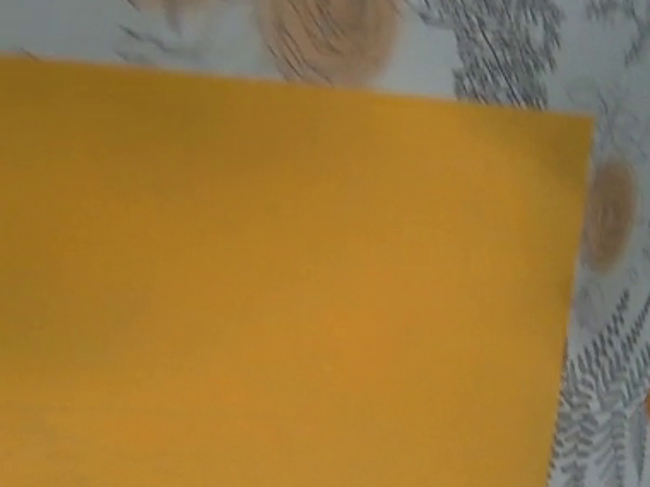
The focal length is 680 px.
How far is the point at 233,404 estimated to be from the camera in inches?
5.69

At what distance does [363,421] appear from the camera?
175 mm

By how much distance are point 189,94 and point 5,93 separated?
0.034m

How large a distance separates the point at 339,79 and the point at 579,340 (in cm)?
14.9

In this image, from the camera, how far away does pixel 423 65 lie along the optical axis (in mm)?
171

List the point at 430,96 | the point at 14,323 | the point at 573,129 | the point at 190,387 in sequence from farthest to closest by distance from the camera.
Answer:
1. the point at 573,129
2. the point at 430,96
3. the point at 190,387
4. the point at 14,323

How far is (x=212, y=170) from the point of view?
5.24 inches

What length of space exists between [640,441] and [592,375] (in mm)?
67

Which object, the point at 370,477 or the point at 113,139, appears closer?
the point at 113,139

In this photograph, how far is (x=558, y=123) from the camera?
0.217m

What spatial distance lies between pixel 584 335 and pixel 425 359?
90mm

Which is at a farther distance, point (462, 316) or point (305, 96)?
point (462, 316)

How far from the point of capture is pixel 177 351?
5.23 inches

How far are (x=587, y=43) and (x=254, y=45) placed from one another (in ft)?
0.430

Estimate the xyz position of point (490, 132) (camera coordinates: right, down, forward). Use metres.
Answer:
(0.045, -0.031, 0.194)

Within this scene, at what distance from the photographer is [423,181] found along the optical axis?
0.582ft

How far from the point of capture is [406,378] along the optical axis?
18.5cm

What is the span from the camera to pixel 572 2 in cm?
21.3

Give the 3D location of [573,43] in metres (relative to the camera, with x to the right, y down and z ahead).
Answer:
(0.075, -0.061, 0.217)

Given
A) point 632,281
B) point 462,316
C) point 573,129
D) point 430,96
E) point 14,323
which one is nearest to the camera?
point 14,323

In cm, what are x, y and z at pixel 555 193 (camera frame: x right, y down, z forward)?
(7.2, -1.5, 22.3)

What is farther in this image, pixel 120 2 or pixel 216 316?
pixel 216 316

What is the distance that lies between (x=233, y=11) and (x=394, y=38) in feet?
0.152
